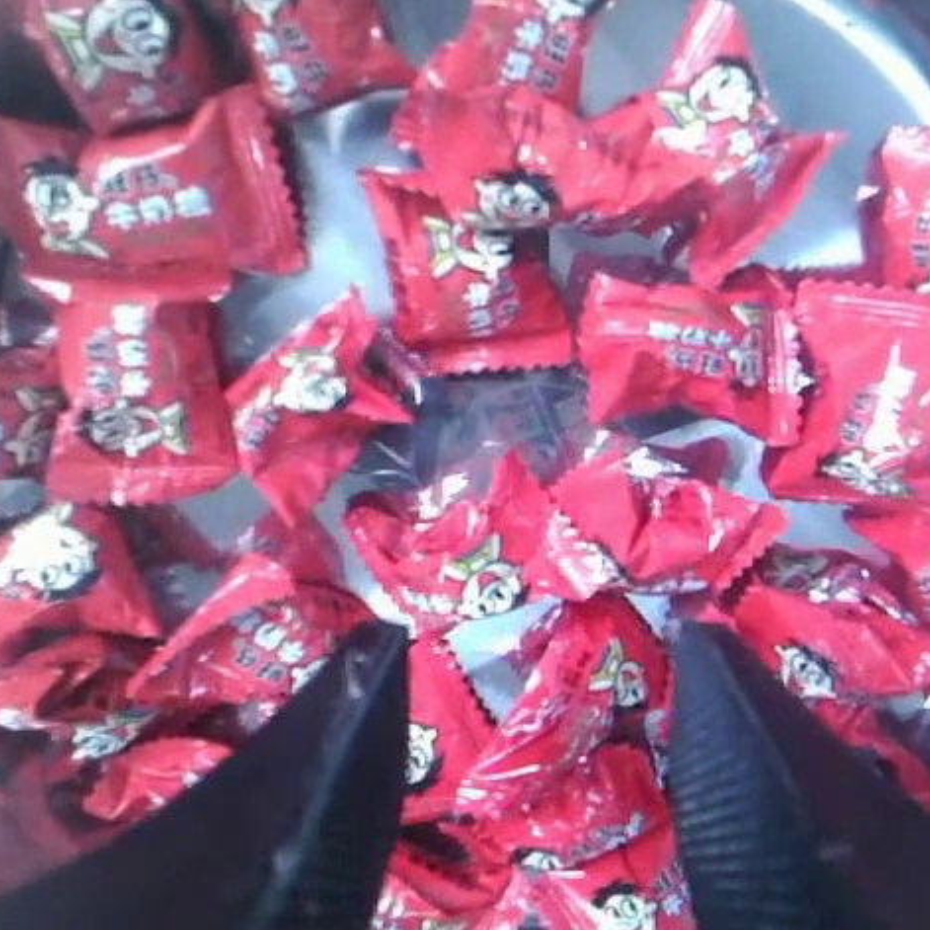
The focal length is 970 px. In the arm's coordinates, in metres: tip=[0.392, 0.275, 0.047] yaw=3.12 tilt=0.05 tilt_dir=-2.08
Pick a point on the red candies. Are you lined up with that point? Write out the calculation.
Red candies: pixel (682, 346)
Spot straight below the gripper: (539, 544)
Offset right in the image ≈ 0.021 m
Offset up in the image ≈ 0.033 m
Image right, in the arm's axes = (cos(yaw), sin(yaw)) = (cos(3.12), sin(3.12)) = (-1.000, 0.022)
Image up, in the arm's axes = (-sin(yaw), cos(yaw)) = (-0.022, -1.000)
Move = offset right * image right + offset up * image up = 0.021 * (-1.000, 0.022) + 0.033 * (-0.022, -1.000) = (-0.022, -0.033) m
New position = tip + move = (0.392, 0.275) + (-0.022, -0.033) = (0.370, 0.242) m
Length of the move = sqrt((-0.022)^2 + (-0.033)^2) = 0.040 m
Lined up (within 0.02 m)? 0.040 >= 0.02, so no
